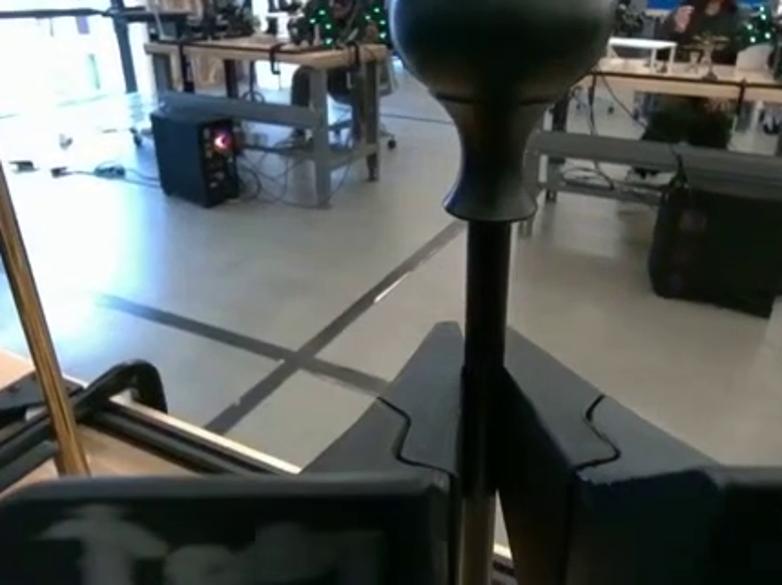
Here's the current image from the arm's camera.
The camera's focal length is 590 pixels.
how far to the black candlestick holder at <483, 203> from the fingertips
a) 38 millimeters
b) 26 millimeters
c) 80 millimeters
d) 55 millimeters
a
